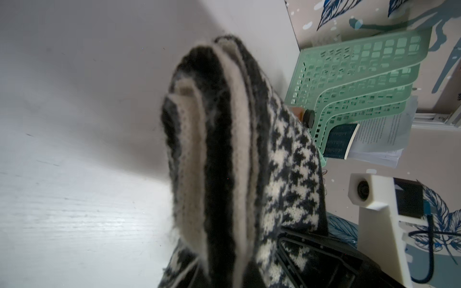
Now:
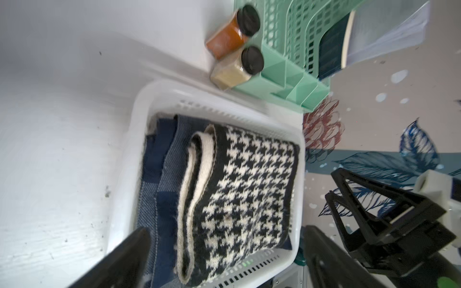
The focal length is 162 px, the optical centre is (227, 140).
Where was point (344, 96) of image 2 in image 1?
[332, 169]
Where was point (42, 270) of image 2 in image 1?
[142, 265]
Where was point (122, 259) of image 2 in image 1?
on the gripper
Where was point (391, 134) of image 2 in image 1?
[358, 211]
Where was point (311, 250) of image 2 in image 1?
on the gripper
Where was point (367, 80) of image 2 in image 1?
[350, 165]
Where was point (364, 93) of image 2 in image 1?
[346, 174]
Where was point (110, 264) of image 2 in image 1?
on the gripper
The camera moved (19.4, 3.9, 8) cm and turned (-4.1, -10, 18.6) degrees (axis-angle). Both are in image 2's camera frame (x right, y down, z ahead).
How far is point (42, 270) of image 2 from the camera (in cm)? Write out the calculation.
In image 1: (142, 265)
Lens distortion: small, but non-square pixels can throw off triangulation
Depth ≈ 18.9 cm
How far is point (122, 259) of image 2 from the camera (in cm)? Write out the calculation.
In image 1: it moves with the camera, so can't triangulate
Depth ≈ 7.0 cm
